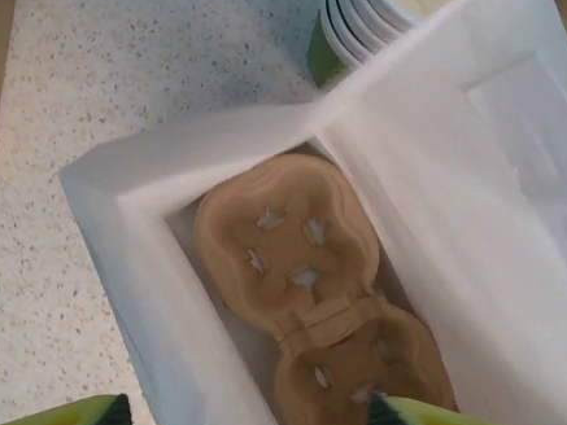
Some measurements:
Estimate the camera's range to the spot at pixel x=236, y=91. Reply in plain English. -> The spot at pixel x=236, y=91 sits 37.0 cm from the camera.
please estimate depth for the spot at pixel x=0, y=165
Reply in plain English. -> The estimated depth of the spot at pixel x=0, y=165 from the camera is 34.3 cm.
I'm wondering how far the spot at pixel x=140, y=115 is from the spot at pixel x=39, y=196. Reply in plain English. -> The real-world distance between the spot at pixel x=39, y=196 and the spot at pixel x=140, y=115 is approximately 9.2 cm.
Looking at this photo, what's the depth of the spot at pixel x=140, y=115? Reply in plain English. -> Relative to the camera, the spot at pixel x=140, y=115 sits at a depth of 35.9 cm.
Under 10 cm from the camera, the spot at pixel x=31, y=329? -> Nope.
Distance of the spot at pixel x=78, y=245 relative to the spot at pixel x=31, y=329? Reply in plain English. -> From the spot at pixel x=31, y=329 to the spot at pixel x=78, y=245 it is 6.8 cm.
